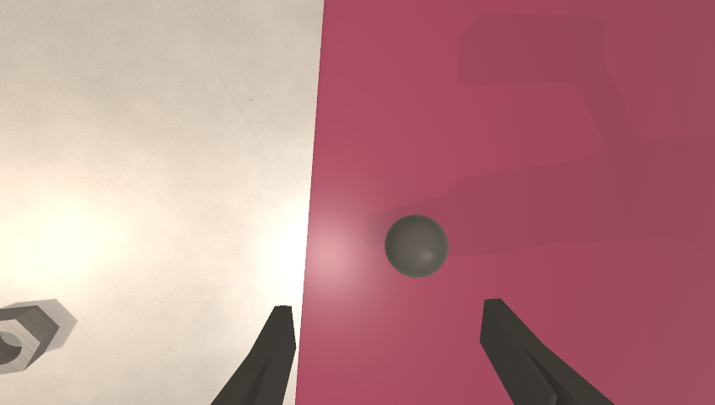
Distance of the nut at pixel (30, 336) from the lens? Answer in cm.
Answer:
13.2 centimeters.
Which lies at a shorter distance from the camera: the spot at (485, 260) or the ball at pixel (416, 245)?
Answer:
The ball at pixel (416, 245).
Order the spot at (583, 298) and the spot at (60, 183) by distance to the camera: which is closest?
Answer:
The spot at (60, 183).
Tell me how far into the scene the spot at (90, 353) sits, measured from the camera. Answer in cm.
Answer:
15.2 centimeters.
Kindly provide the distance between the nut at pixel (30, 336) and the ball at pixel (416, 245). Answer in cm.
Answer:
19.0 centimeters.
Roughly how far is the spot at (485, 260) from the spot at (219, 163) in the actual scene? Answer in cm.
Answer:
20.2 centimeters.
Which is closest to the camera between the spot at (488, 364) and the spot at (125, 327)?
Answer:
The spot at (125, 327).
